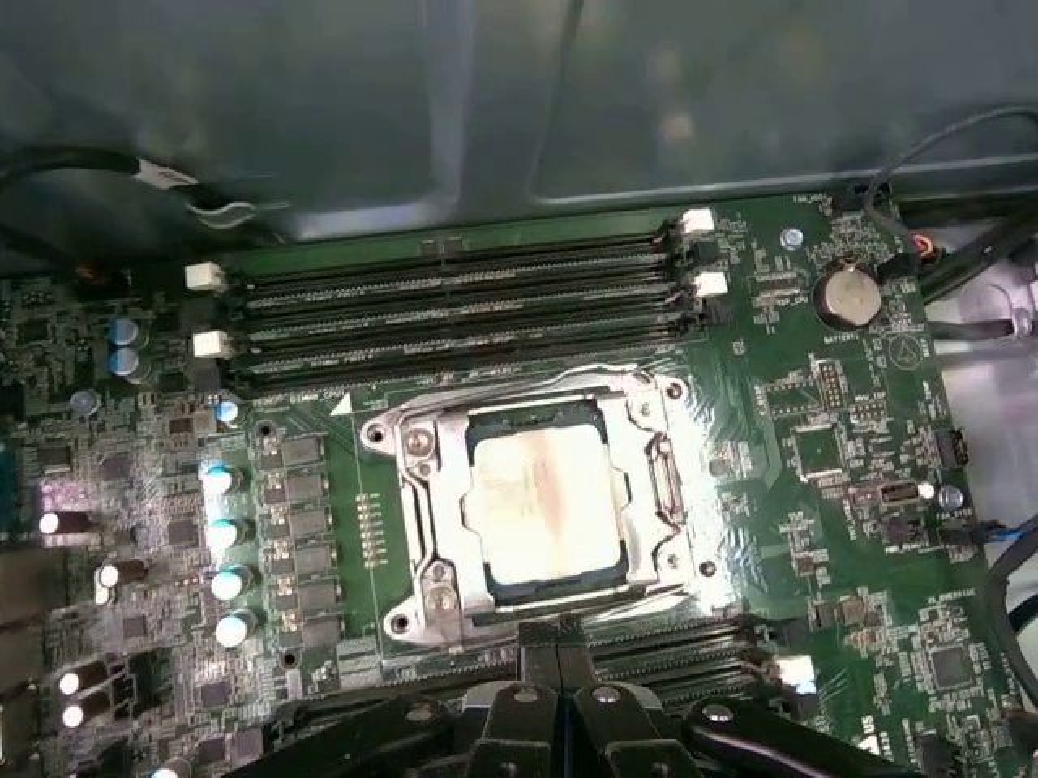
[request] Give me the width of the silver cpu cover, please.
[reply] 3.5 inches
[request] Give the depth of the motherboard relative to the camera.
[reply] 7.4 inches
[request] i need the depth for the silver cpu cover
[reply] 7.5 inches
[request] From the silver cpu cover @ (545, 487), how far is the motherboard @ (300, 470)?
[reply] 2.8 inches
